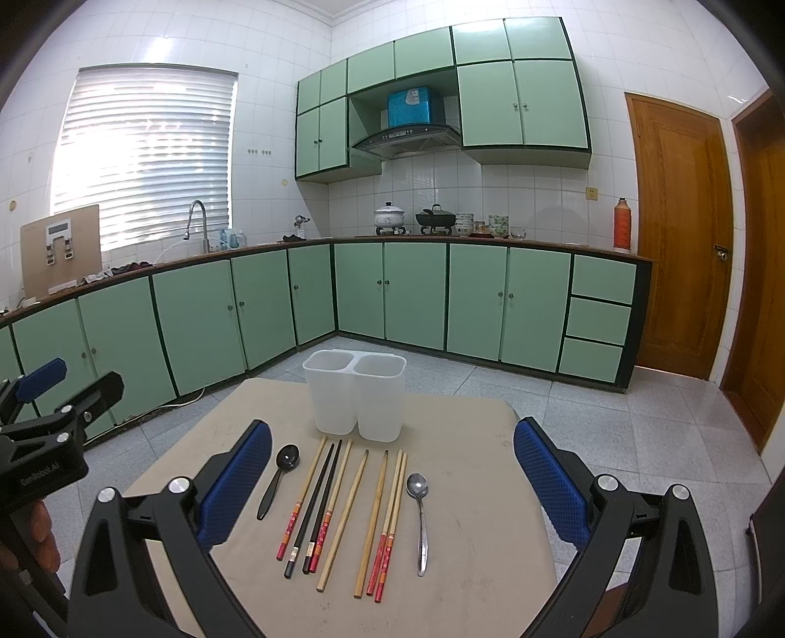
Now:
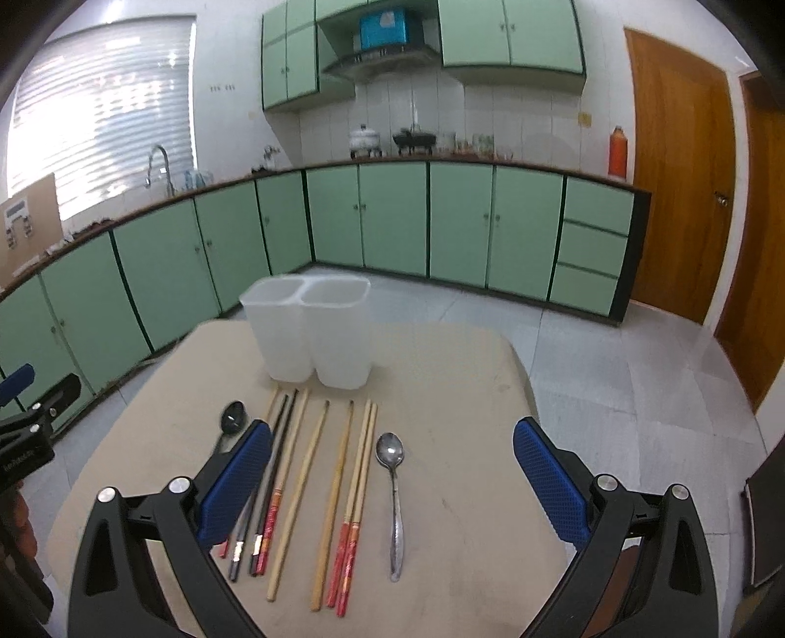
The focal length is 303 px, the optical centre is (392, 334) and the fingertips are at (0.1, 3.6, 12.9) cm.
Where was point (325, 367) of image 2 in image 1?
[367, 424]
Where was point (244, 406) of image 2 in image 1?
[298, 449]
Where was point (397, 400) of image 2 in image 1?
[423, 450]
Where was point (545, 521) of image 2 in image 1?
[546, 535]
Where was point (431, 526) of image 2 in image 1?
[448, 539]
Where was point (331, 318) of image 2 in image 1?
[379, 385]
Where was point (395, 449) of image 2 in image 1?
[421, 484]
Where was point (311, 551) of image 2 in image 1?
[355, 555]
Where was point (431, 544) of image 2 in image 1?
[448, 552]
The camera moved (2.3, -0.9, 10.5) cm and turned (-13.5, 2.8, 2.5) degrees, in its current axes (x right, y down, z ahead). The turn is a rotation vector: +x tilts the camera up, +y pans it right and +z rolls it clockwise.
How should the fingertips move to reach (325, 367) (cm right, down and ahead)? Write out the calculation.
Match in image 1: (367, 424)
Lens distortion: small
With the camera's turn undone = (367, 424) rotated by (13.5, -2.8, -2.5) degrees = (356, 352)
Disparity in x = 356 - 325 = 31 px
Pixels from centre = 356 - 392 = -36 px
Depth = (focal length * move right - pixels from centre * move ahead) / disparity = (303 * 2.3 - (-36) * 10.5) / 31 = (696.9 - (-378)) / 31 = 1074.9 / 31 = 34.7 cm
Right of the camera ≈ -7.9 cm
Down from the camera ≈ 3.9 cm
Offset = (right, down, depth) - fingertips = (-7.9, 3.9, 34.7) - (0.1, 3.6, 12.9) = (-8.0, 0.3, 21.8) cm
Between the fingers? no
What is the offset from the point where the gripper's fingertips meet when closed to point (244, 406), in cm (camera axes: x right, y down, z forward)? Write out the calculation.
Match in image 1: (298, 449)
Lens distortion: too large to triangulate
Depth ≈ 32.1 cm
Right of the camera ≈ -17.6 cm
Down from the camera ≈ 8.5 cm
Offset = (right, down, depth) - fingertips = (-17.6, 8.5, 32.1) - (0.1, 3.6, 12.9) = (-17.7, 4.9, 19.2) cm
Between the fingers? no
